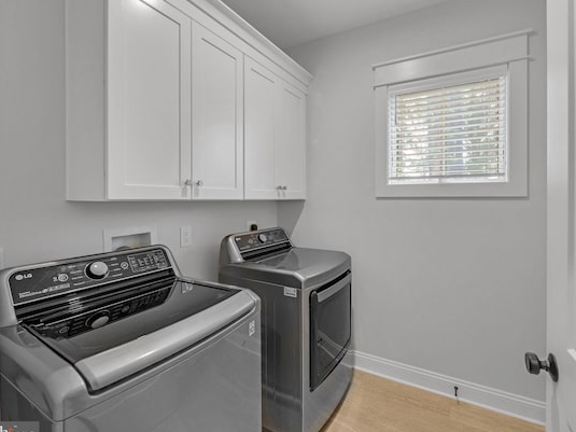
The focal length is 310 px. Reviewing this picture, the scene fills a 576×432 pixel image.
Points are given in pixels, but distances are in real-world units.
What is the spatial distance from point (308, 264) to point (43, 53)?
1.53 metres

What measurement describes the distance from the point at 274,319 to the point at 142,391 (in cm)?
88

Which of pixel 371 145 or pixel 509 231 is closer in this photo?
pixel 509 231

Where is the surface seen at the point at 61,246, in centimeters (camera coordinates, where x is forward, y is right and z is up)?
(135, -93, -13)

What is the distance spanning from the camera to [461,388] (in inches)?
76.8

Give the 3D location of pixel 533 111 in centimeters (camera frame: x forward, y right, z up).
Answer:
(169, 143, 61)

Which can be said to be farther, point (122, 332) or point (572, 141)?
point (122, 332)

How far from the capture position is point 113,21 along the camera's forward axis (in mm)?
1195

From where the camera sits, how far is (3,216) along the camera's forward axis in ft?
3.96

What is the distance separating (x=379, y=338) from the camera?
2.27 metres

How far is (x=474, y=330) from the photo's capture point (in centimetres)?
192

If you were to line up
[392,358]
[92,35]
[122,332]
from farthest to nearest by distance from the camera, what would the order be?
[392,358] > [92,35] > [122,332]

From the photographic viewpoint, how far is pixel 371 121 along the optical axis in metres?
2.23

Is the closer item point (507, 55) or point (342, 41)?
point (507, 55)

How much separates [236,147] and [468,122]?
1.48m

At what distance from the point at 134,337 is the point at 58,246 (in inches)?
27.5

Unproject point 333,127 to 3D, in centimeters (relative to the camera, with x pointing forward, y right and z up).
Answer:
(240, 36, 69)

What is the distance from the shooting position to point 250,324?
4.00 feet

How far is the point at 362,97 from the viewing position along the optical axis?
2.26 meters

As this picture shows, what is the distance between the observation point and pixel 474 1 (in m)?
1.86

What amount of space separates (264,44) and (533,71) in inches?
63.5

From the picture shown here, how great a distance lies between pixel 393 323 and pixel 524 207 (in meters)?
1.16

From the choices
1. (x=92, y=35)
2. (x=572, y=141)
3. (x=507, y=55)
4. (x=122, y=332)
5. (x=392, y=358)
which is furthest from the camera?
(x=392, y=358)
